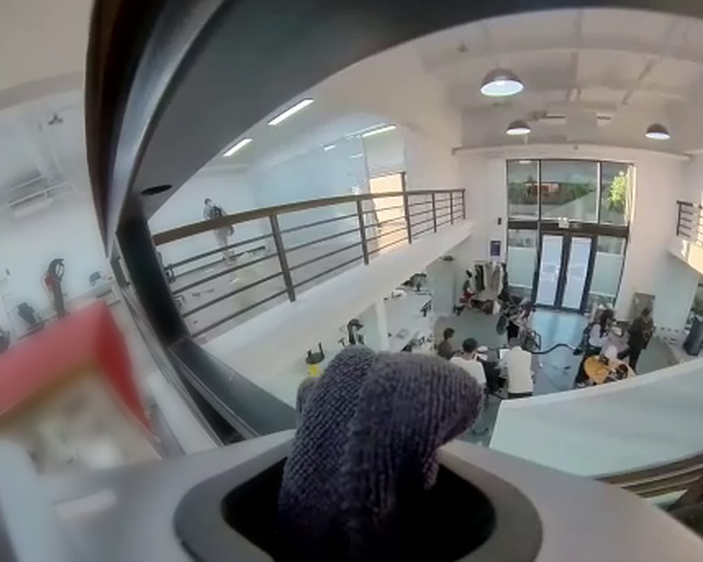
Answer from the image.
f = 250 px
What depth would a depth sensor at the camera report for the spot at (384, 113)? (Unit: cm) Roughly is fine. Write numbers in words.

Three hundred twenty-nine centimetres

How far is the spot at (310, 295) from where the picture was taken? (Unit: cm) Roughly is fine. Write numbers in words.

Two hundred forty-eight centimetres

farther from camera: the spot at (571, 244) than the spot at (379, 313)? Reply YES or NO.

YES

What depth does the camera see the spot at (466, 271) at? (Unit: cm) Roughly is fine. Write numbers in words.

Seven hundred five centimetres

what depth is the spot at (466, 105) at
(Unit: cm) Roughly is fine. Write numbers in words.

Five hundred twenty-one centimetres

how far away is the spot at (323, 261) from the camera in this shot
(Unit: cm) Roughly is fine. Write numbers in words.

Two hundred seventy-three centimetres

